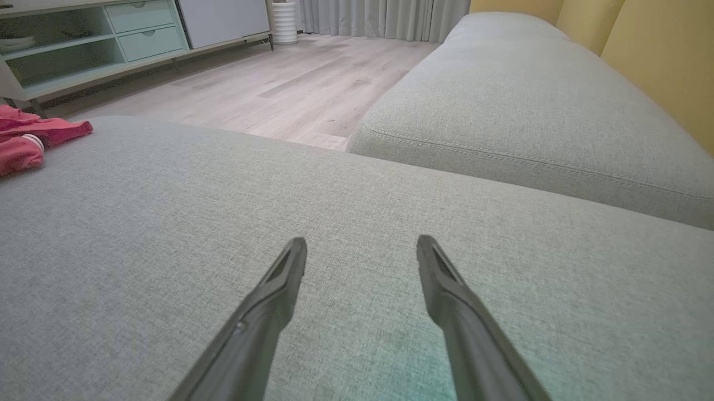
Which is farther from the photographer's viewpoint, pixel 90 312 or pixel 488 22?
pixel 488 22

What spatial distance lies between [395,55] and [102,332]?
2.84 m

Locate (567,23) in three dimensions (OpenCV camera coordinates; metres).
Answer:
(1.215, -1.161, 1.523)

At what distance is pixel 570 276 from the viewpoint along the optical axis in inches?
6.26

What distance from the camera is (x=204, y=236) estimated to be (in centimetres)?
18.1

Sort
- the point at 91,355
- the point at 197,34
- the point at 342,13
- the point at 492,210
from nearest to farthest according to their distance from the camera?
1. the point at 91,355
2. the point at 492,210
3. the point at 197,34
4. the point at 342,13

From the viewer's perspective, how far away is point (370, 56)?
7.829 feet

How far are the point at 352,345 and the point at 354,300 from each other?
2.4 centimetres

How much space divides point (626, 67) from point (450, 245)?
108.9 centimetres

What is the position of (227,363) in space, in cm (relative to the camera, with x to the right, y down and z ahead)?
(-2.9, 3.1, 6.0)

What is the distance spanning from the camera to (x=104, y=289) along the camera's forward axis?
0.15m

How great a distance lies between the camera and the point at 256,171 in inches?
10.02

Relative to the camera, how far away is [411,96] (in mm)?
485

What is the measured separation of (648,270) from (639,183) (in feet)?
0.82

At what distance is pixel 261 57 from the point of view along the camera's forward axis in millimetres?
2439

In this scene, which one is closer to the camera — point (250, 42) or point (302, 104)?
point (302, 104)

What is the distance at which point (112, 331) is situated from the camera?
13.2 cm

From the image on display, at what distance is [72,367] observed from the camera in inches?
4.69

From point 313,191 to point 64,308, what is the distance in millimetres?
165

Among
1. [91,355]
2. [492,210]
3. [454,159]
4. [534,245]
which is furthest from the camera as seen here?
[454,159]

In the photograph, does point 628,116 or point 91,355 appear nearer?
point 91,355

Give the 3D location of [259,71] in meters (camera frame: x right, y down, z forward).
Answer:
(-0.735, -1.138, 2.038)

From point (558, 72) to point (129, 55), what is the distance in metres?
2.17
